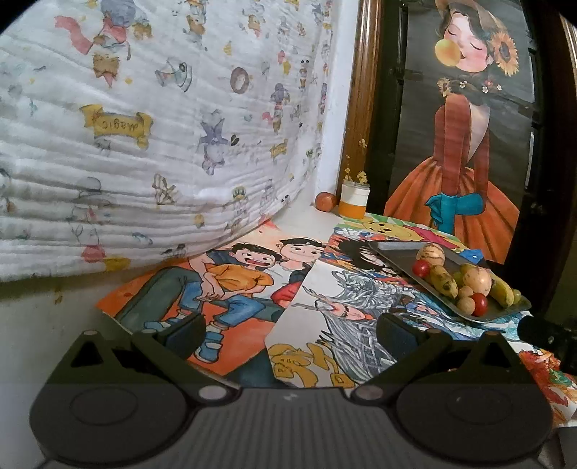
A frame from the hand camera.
Tell me the distance from the camera to pixel (285, 289).
A: 0.469 metres B: 0.301 metres
Answer: B: 0.301 metres
What's the distance from my viewpoint to pixel (261, 208)?
A: 0.272 metres B: 0.442 metres
Answer: B: 0.442 metres
Can you tell me whether pixel (398, 74) or pixel (245, 338) is closer to the camera?
A: pixel (398, 74) B: pixel (245, 338)
Answer: B: pixel (245, 338)
Estimate the camera's range to pixel (345, 193).
A: 0.472 metres B: 0.736 metres
Answer: B: 0.736 metres
How far does pixel (406, 363) lie from the point of view of this shot?
A: 0.099 metres B: 0.069 metres
Answer: B: 0.069 metres
Is pixel (191, 100) less than 0.5 metres from the camera?
A: Yes B: No
Answer: A: Yes
